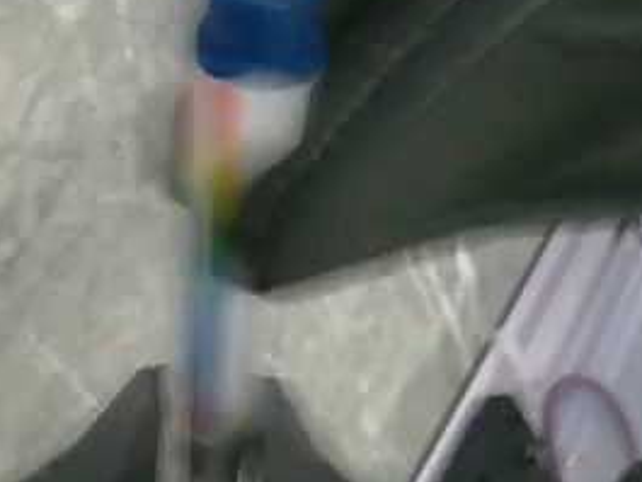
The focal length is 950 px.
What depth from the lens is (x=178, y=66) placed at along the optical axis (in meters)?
0.37

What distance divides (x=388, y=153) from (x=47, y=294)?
0.25m

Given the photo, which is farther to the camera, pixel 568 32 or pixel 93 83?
pixel 93 83

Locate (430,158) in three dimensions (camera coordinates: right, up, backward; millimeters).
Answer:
(10, 7, -89)

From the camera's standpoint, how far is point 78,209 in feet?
1.06

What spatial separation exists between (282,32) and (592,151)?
0.05 metres

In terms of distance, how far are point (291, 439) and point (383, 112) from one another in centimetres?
4.7

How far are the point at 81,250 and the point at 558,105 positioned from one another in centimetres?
25.0

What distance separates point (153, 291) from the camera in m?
0.34

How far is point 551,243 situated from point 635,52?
1.479 ft

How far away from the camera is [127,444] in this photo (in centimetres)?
10.8

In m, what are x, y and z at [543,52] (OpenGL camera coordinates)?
(0.019, 0.016, -0.085)

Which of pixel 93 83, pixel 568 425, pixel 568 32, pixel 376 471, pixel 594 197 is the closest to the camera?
pixel 568 32

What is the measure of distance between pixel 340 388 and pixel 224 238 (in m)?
0.32

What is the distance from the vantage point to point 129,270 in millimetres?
333

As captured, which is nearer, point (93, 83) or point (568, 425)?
point (93, 83)

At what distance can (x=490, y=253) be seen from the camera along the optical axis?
1.628ft

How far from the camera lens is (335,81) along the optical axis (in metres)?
0.08

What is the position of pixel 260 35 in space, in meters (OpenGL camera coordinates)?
(-0.005, 0.016, -0.073)

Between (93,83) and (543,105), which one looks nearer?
(543,105)

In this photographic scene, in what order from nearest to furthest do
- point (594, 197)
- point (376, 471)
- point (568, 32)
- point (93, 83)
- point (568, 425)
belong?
point (568, 32)
point (594, 197)
point (93, 83)
point (376, 471)
point (568, 425)

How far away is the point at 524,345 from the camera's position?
0.50 meters

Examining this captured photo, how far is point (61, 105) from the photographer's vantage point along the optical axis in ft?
1.07
